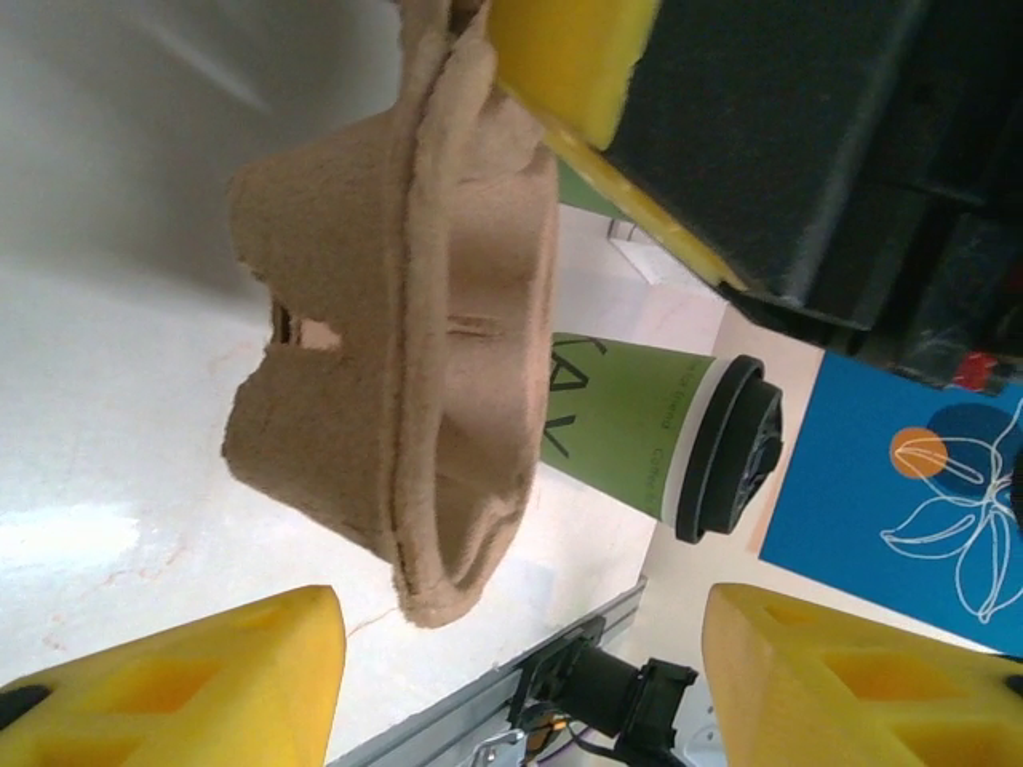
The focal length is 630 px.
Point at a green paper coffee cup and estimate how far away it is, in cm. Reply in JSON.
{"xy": [673, 432], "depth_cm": 25.7}
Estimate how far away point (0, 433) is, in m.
0.126
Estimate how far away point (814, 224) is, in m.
0.083
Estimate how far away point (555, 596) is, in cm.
50.0
